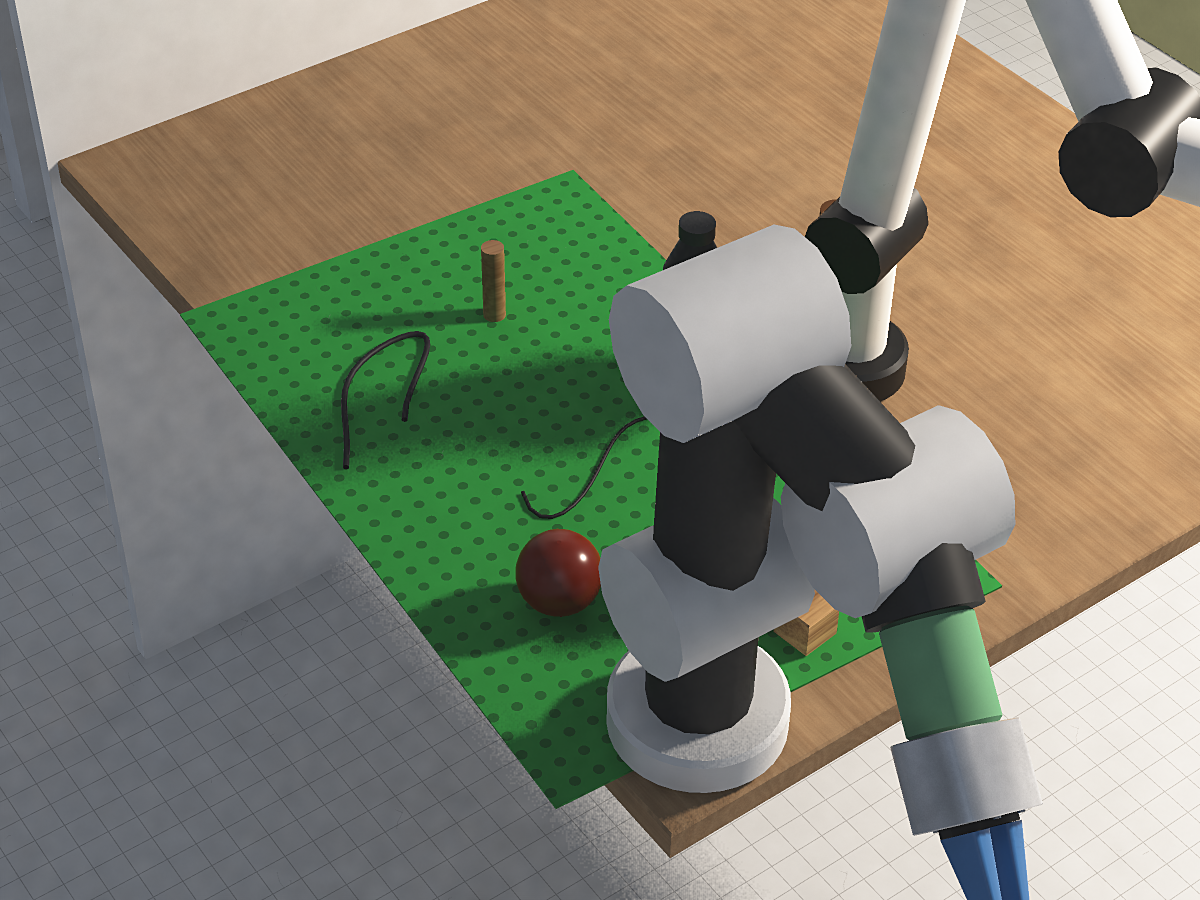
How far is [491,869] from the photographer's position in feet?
7.884

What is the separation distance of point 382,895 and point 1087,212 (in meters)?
1.021

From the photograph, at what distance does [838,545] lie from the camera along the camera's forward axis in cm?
139.2

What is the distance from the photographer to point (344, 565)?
2.727m

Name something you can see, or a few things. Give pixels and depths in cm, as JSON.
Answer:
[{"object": "ball", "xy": [558, 572], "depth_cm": 166.2}]

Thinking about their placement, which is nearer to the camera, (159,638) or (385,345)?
(385,345)

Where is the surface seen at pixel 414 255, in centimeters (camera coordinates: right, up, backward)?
(-16.8, 17.6, -202.6)

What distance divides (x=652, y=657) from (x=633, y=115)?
2.698 feet

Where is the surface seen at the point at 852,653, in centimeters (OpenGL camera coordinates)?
(19.0, -15.3, -168.3)

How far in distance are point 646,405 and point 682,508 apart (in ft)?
0.293

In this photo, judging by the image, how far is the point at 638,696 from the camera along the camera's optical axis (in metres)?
1.605

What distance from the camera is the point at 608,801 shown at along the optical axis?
2.471 m

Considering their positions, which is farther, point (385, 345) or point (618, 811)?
point (618, 811)

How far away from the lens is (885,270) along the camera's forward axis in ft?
5.861

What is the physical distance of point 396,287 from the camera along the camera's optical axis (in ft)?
6.537

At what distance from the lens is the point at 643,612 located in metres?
1.500

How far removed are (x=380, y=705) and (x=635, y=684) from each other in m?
1.001

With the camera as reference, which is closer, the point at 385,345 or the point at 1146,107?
the point at 1146,107
